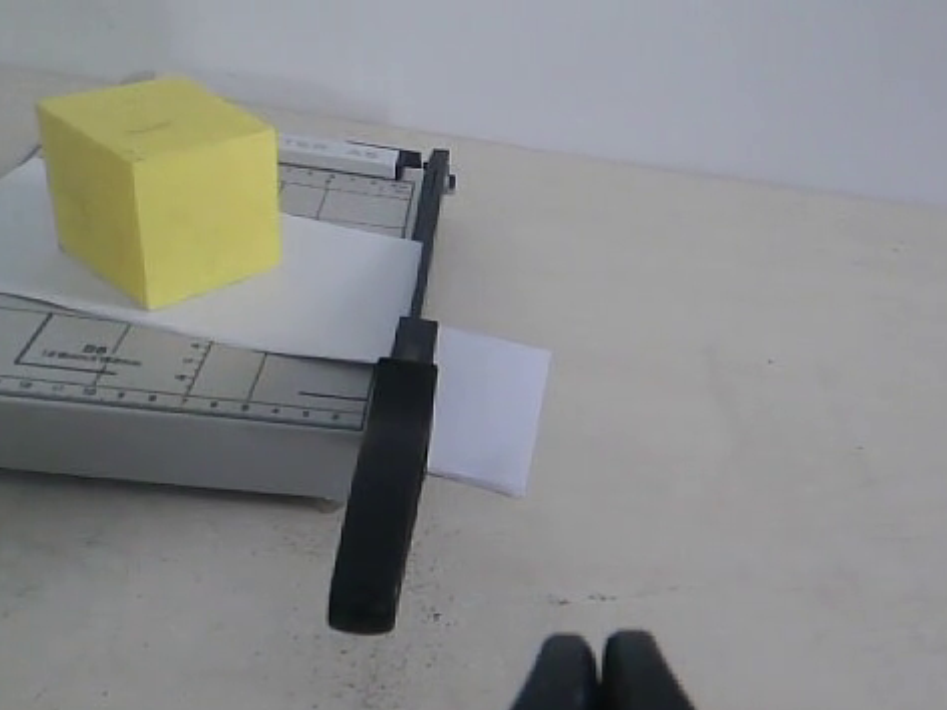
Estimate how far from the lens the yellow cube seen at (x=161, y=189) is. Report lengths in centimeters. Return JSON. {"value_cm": 35.5}
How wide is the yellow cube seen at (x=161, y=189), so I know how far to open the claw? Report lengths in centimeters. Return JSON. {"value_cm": 8.5}
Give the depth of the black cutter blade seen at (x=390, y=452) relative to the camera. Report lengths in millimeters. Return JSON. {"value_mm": 295}
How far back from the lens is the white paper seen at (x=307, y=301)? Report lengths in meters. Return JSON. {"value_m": 0.401}
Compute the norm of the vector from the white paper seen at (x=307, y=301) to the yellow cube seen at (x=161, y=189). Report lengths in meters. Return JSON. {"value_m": 0.068}
